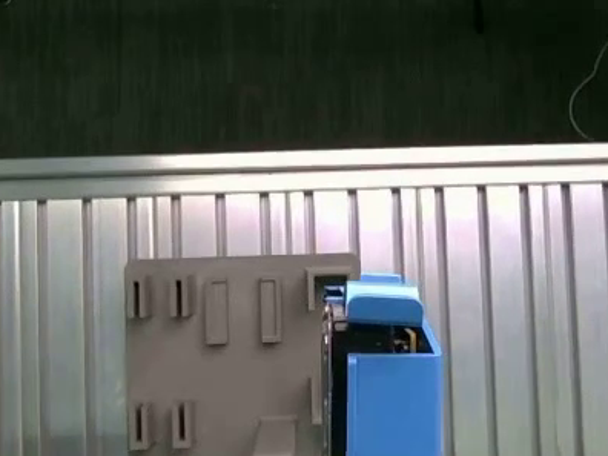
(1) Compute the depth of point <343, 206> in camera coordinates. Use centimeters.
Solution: Somewhere near 55.3 cm.
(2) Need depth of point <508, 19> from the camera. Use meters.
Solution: Around 1.408 m.
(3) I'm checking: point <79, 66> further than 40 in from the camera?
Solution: yes
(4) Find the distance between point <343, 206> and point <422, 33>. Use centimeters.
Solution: It's about 98.3 cm.
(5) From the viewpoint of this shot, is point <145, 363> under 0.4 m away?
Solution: no
